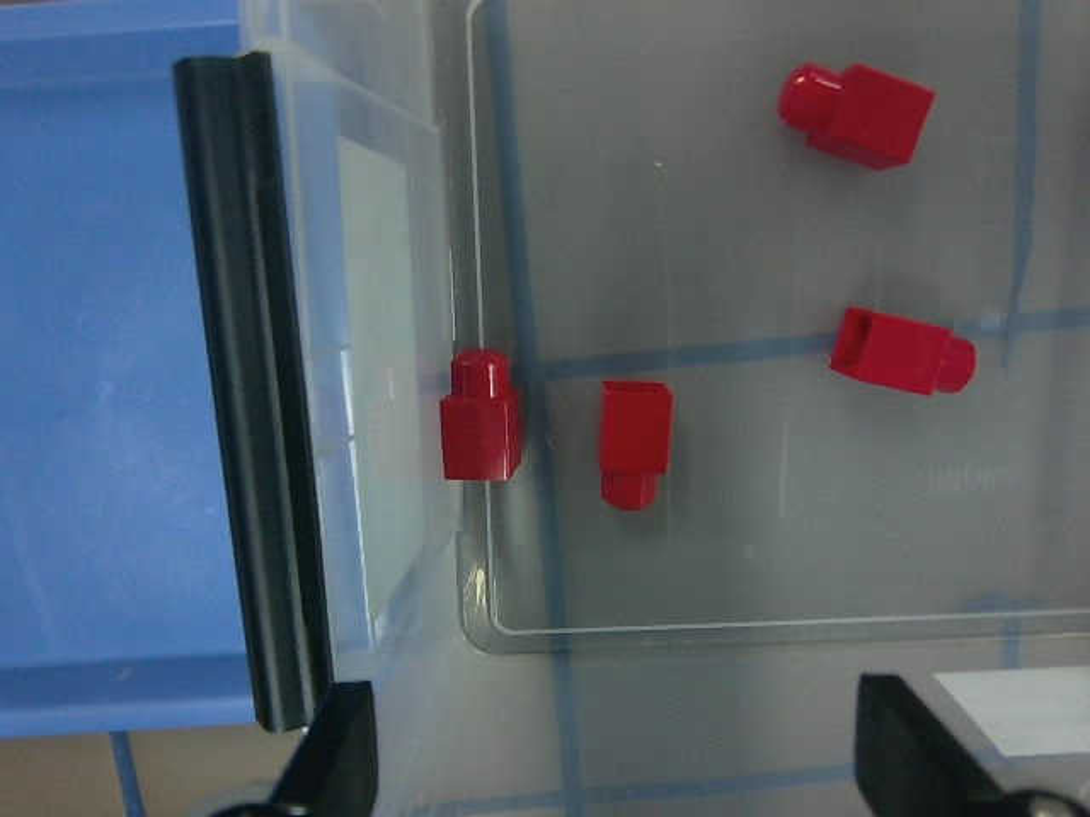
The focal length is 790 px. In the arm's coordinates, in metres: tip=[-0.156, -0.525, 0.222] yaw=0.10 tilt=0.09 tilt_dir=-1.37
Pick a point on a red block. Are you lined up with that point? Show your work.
Red block: pixel (860, 114)
Where the gripper would land: (570, 434)
Offset right in the image ≈ 0.122 m
Offset up in the image ≈ 0.144 m
Image right, in the arm's axes = (cos(yaw), sin(yaw)) = (cos(0.10), sin(0.10)) = (0.995, 0.100)
Image up, in the arm's axes = (-sin(yaw), cos(yaw)) = (-0.100, 0.995)
Move = offset right × image right + offset up × image up = 0.122 × (0.995, 0.100) + 0.144 × (-0.100, 0.995) = (0.107, 0.155) m
Goal = tip + move = (-0.156, -0.525) + (0.107, 0.155) = (-0.049, -0.370) m
Length of the move = √(0.107² + 0.155²) = 0.188 m
Lined up (within 0.02 m)? 0.188 ≥ 0.02, so no
